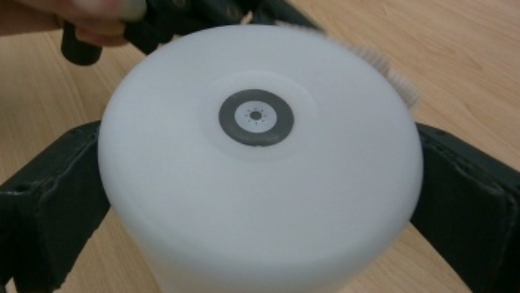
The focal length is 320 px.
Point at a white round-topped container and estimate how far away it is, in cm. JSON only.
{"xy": [260, 149], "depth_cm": 6.7}
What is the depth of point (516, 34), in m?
0.30
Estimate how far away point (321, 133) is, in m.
0.07
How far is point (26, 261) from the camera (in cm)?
6.0
